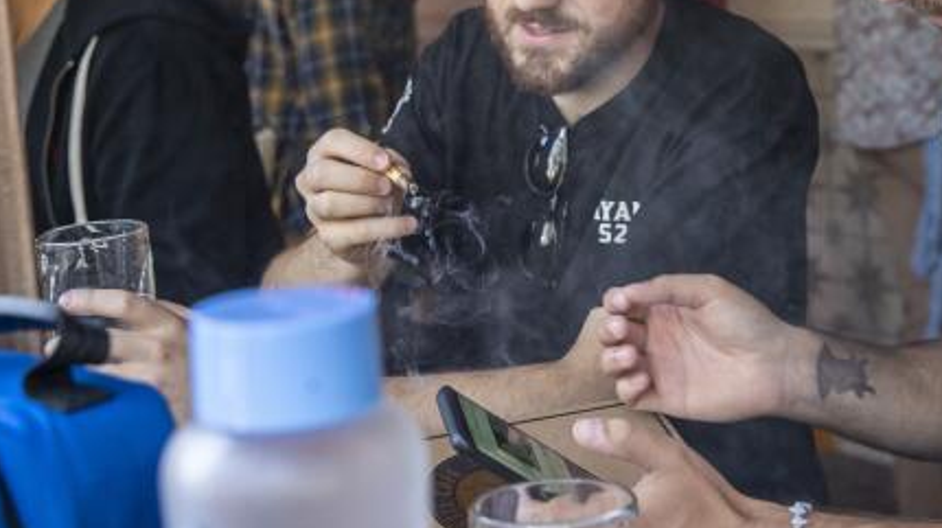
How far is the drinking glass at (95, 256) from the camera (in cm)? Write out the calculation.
Edges: (37, 262), (153, 262)
Actual size ≈ 11.6 cm
Size in the image = 153 - 37 = 116 px
Focal length ≈ 1850 px
Distance = focal length · actual size / size in the image = 1850 · 11.6 / 116 = 185.0 cm
